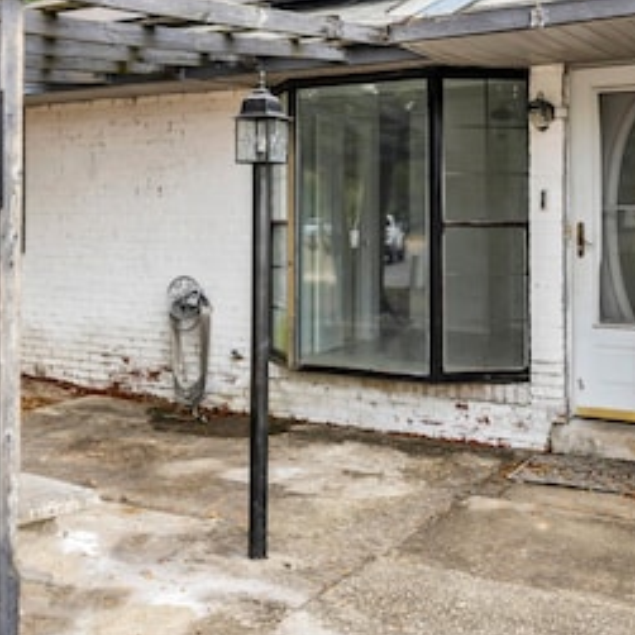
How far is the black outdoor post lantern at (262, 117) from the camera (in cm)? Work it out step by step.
Edges: (264, 79), (261, 165)
True size: about 37.6 cm
Size in the image = sqrt((264 - 261)^2 + (165 - 79)^2) = 86 px
Focal length: about 990 px
Distance from the camera = focal length * true size / size in the image = 990 * 37.6 / 86 = 432.8 cm
